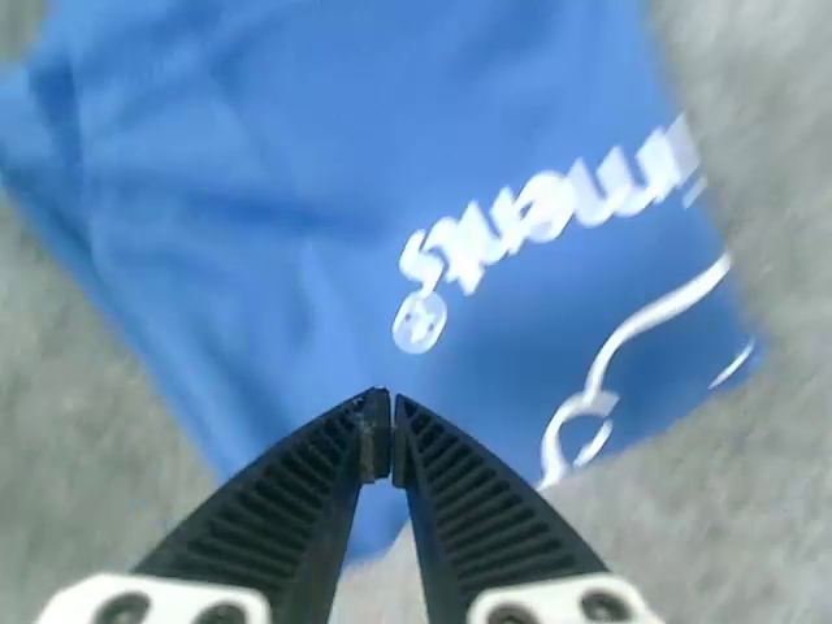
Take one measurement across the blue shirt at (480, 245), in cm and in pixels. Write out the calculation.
Actual size ≈ 18.6 cm
Opposite edges: (46, 245), (722, 245)
Size in the image = 722 - 46 = 676 px
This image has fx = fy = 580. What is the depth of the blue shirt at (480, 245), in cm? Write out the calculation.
Depth = focal length * actual size / size in the image = 580 * 18.6 / 676 = 16.0 cm
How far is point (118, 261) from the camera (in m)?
0.16
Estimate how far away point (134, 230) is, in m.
0.16
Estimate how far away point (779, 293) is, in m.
0.17
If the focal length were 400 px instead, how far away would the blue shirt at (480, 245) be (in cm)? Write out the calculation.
Depth = focal length * actual size / size in the image = 400 * 18.6 / 676 = 11.0 cm
